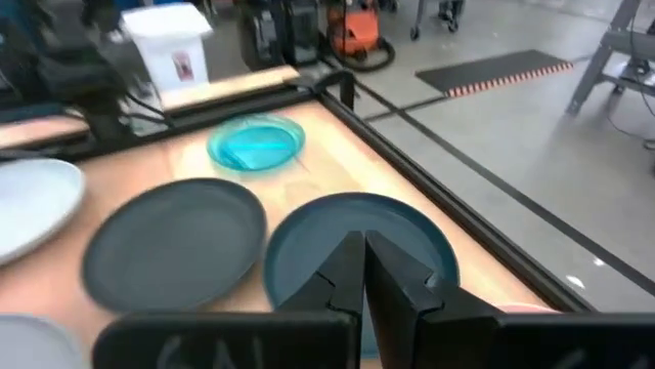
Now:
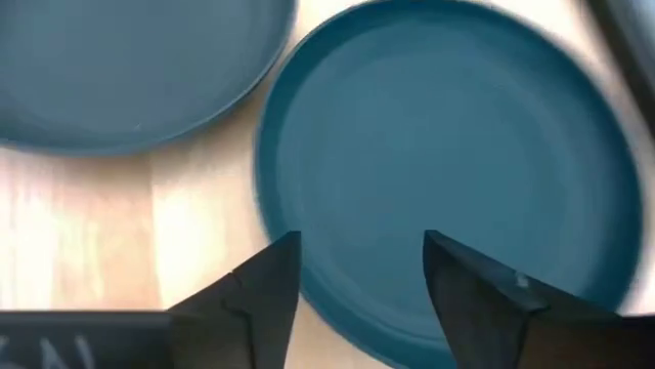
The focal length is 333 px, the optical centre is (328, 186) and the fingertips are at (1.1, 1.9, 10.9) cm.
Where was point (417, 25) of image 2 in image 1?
[337, 202]
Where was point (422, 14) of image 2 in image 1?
[338, 198]
